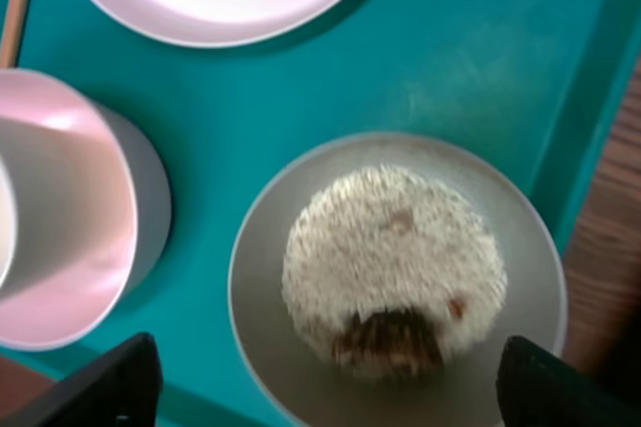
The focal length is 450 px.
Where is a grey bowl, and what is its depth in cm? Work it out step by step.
Position in the image: (440, 412)
Edges: (230, 289), (563, 289)
Size in pixels = 563 - 230 = 333 px
Actual size ≈ 12.1 cm
Depth = focal length * actual size / size in pixels = 450 * 12.1 / 333 = 16.4 cm
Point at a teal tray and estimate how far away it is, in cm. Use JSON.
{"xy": [474, 52], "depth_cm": 19.2}
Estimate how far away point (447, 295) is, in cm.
18.3
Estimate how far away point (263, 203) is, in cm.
17.7
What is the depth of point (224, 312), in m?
0.228
